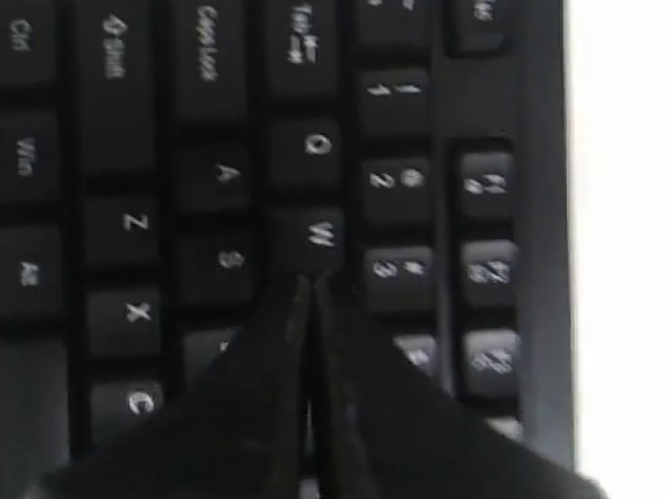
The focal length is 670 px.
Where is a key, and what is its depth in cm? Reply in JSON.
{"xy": [111, 18], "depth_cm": 13.8}
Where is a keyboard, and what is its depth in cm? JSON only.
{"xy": [142, 141], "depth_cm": 13.8}
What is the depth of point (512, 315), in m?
0.144
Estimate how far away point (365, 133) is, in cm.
14.1
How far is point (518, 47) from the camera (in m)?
0.145
